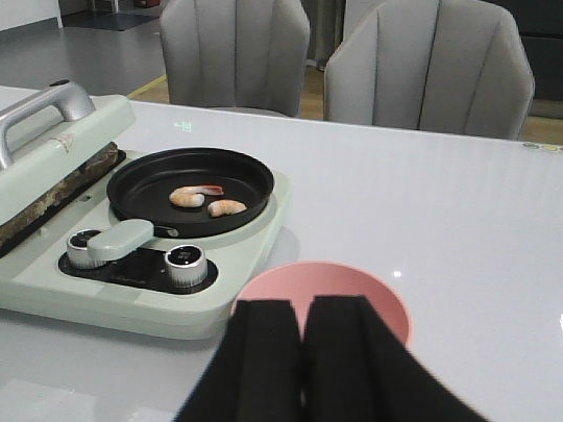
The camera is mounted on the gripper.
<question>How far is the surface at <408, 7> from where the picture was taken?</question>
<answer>1253 mm.</answer>
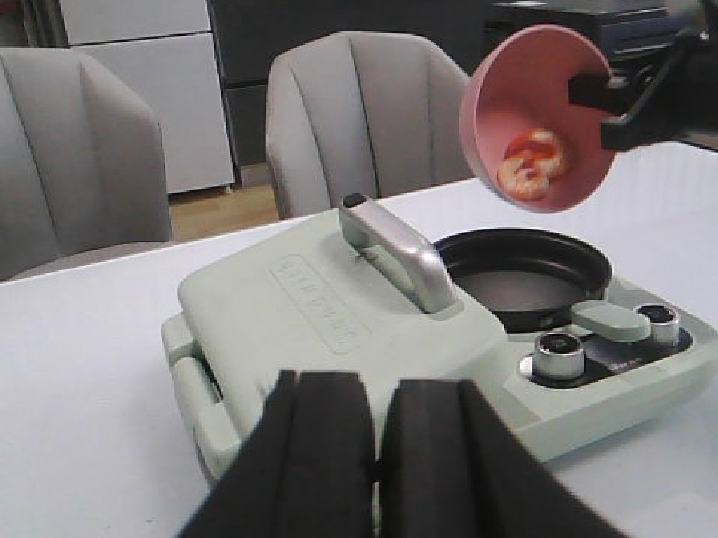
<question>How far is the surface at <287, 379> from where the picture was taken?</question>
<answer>113 mm.</answer>
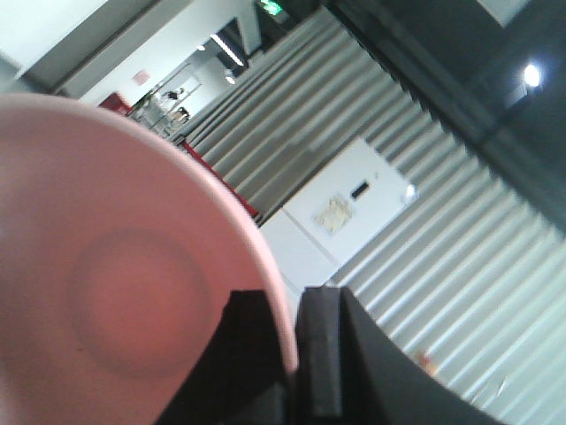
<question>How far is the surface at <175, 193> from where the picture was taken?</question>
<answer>138 mm.</answer>
